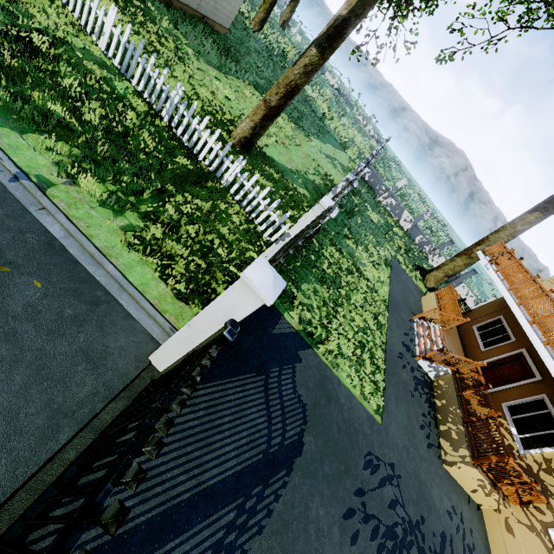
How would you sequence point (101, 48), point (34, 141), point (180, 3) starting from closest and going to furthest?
point (34, 141) < point (101, 48) < point (180, 3)

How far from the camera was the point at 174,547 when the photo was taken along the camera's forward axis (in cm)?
325

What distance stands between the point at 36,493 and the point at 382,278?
13094 mm

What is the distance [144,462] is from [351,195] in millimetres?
17448

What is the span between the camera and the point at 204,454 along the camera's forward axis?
3990 millimetres

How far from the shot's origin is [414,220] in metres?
22.8

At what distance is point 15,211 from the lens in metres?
3.93

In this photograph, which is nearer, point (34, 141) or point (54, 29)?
point (34, 141)

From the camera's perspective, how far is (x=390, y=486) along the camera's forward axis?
6281 mm

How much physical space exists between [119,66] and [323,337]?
8761 mm

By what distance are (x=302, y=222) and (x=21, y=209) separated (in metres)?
4.60

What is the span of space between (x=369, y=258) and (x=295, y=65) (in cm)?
875

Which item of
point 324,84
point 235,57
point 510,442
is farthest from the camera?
point 324,84

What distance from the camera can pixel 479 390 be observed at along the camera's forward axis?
949cm

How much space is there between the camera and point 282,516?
429cm

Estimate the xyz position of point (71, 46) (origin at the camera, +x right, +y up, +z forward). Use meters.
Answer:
(-4.72, 5.29, 6.36)

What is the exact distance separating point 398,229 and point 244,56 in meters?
15.5

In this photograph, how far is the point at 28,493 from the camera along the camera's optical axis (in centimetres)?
272

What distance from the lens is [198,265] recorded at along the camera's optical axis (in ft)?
19.1

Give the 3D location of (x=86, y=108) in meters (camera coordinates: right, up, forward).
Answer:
(-3.96, 3.49, 5.75)

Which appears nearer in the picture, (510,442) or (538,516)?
(538,516)

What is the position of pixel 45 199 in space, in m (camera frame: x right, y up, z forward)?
(-3.56, 1.19, 4.26)

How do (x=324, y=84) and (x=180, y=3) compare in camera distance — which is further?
(x=324, y=84)
